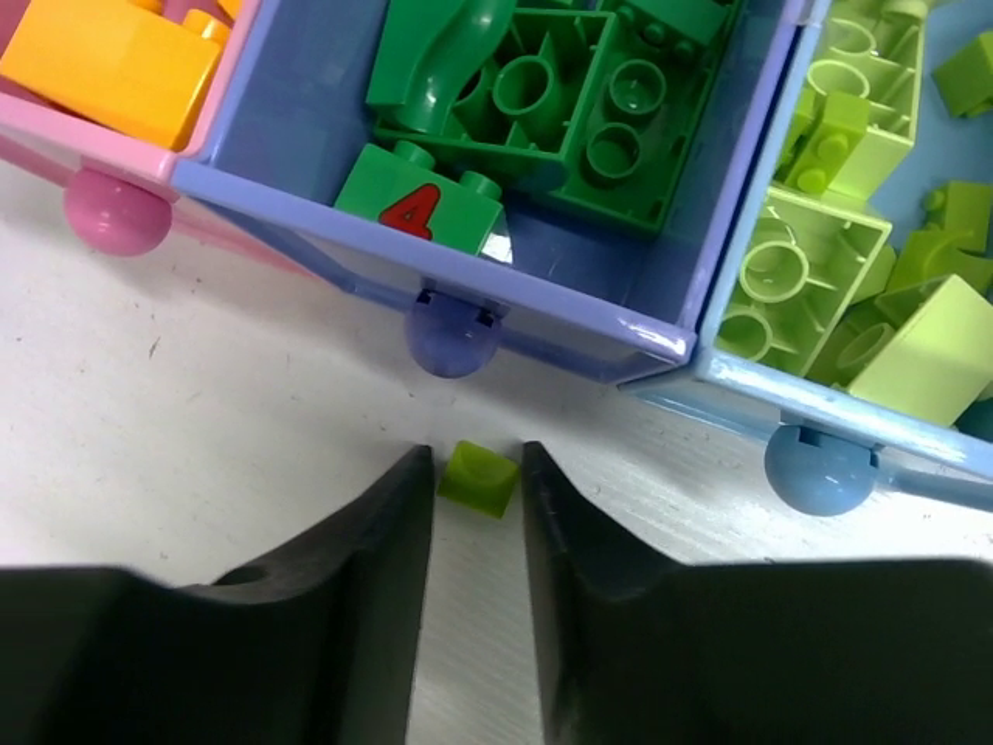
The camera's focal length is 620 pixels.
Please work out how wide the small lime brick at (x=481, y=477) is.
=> about 1.7 cm
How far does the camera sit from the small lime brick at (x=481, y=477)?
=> about 14.6 cm
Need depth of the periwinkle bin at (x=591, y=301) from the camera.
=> about 7.8 cm
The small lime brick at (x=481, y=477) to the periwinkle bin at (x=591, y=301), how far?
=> about 7.7 cm
